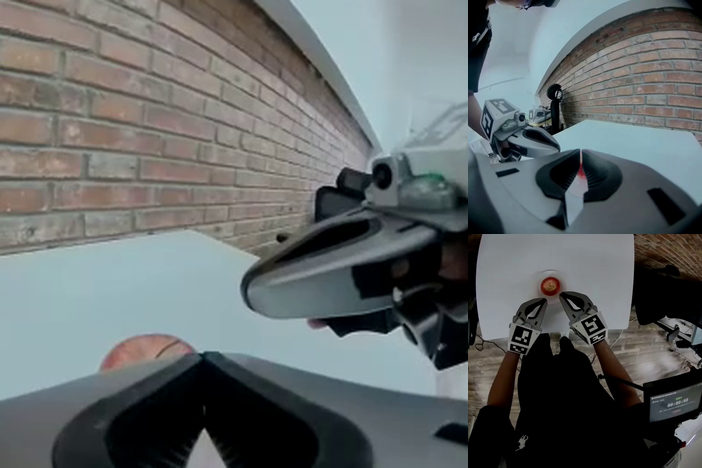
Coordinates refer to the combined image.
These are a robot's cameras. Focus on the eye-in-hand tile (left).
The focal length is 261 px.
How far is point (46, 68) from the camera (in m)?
0.348
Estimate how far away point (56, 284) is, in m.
0.350
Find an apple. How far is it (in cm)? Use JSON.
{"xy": [145, 352], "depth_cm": 15.9}
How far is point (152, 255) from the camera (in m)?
0.521
